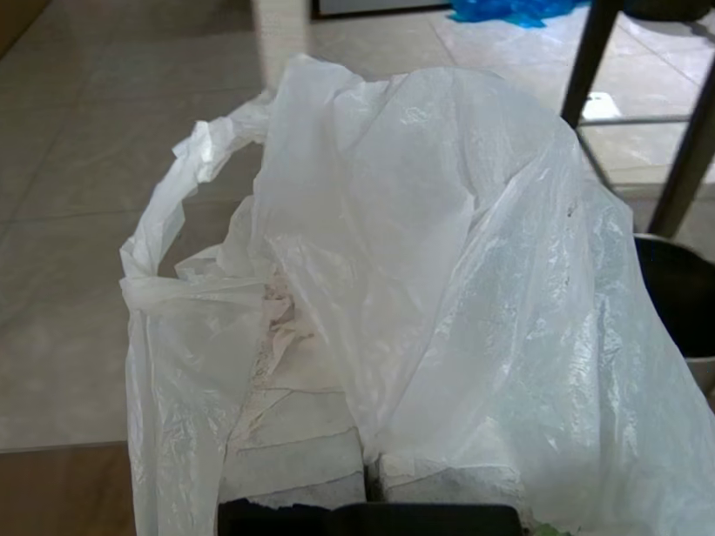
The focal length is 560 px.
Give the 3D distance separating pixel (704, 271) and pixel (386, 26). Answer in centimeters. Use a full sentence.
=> distance from pixel (704, 271) to pixel (386, 26) is roughly 166.3 cm
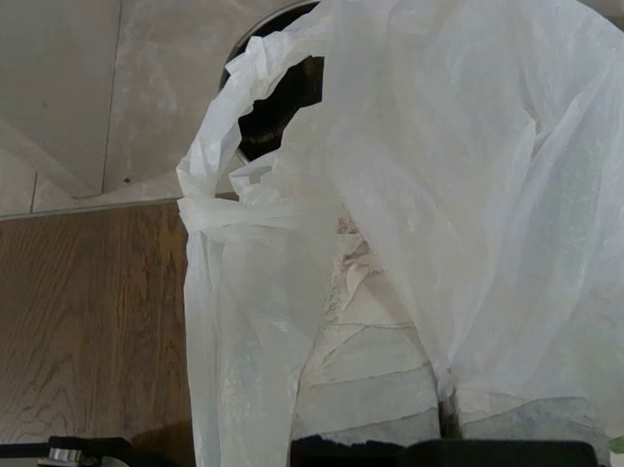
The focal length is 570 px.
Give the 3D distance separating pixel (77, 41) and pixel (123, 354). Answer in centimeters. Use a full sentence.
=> distance from pixel (77, 41) to pixel (123, 354) is roughly 41.7 cm
